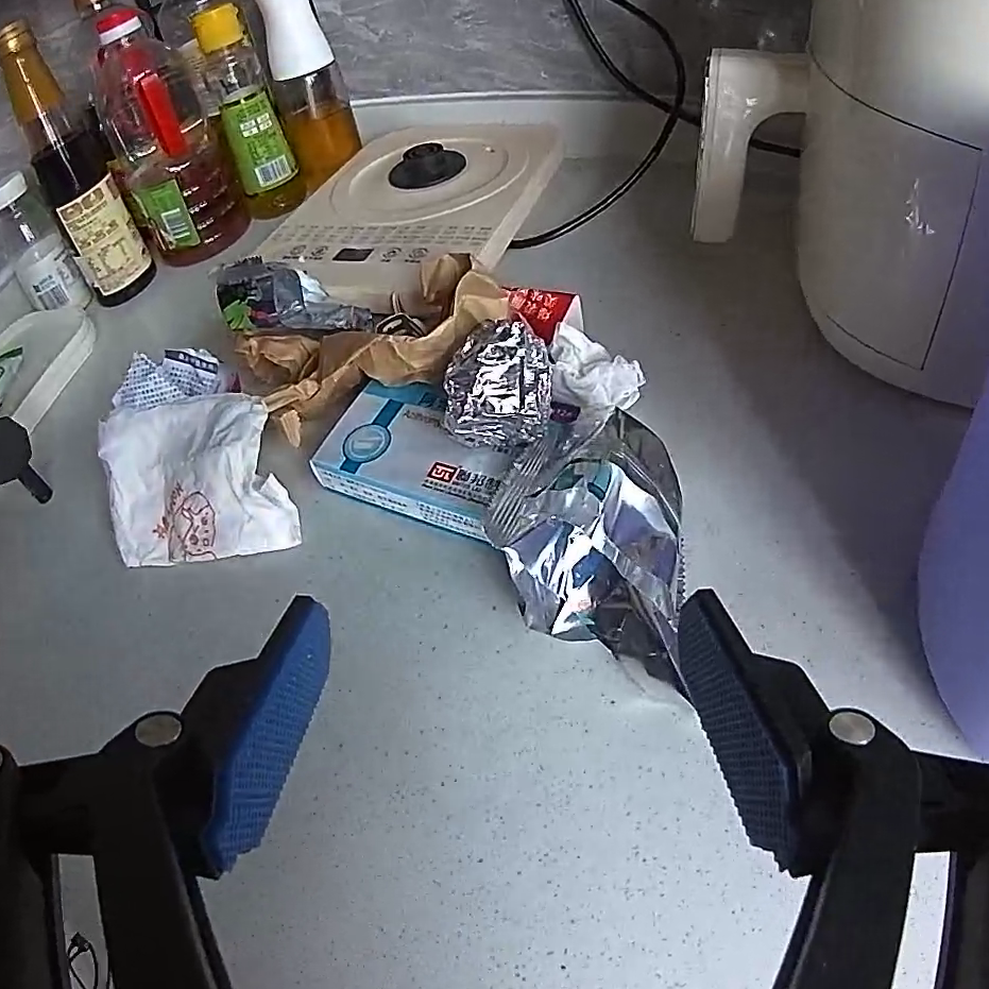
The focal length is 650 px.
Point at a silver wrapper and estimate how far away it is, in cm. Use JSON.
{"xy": [497, 380], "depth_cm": 24.1}
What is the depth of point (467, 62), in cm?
46.6
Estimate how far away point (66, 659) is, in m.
0.250
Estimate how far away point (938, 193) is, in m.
0.196
